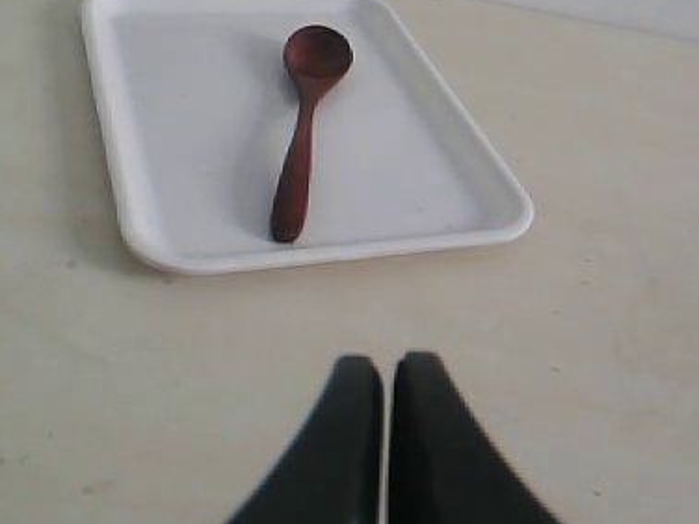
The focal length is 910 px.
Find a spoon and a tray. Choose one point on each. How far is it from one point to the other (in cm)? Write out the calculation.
Spoon: pixel (318, 56), depth ≈ 51.9 cm
Tray: pixel (196, 97), depth ≈ 49.5 cm
Difference in the image plane ≈ 6.9 cm
Depth difference = 51.9 − 49.5 = 2.4 cm
Straight-line distance = √(difference in the image plane² + depth difference²) = √(6.9² + 2.4²) = 7.3 cm
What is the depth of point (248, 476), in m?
0.31
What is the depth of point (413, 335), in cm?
38.0
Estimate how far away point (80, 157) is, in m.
0.44
